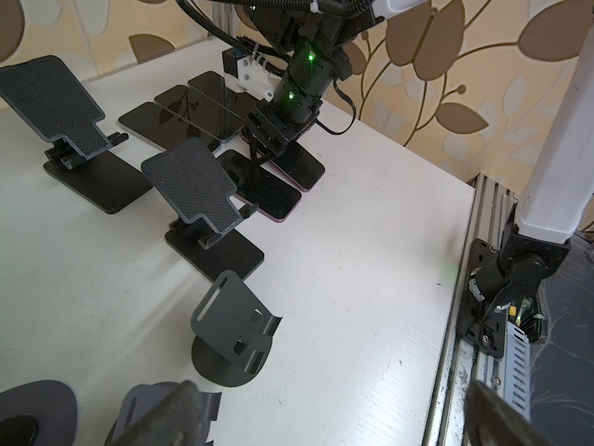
(1) How far is the black stand seen at column 101, row 177 in front of your fingers, counting only the direction they point? I need it in mm. A rough figure will do. Don't use digits.
Solution: Three hundred nine millimetres.
(2) If I wanted my jaws lined up with the phone seen at column 263, row 189, how far would I slide sideways? I need it in mm. A rough figure will do. Don't use digits.
Solution: Left one hundred nine millimetres.
(3) From the fingertips, how far forward (along the gripper axis) is the phone seen at column 263, row 189? I need it in mm. A rough figure will do. Don't use digits.
Solution: Three hundred sixty-four millimetres.
(4) Does the black stand seen at column 101, row 177 lie left or right of the jaws?
Solution: Left.
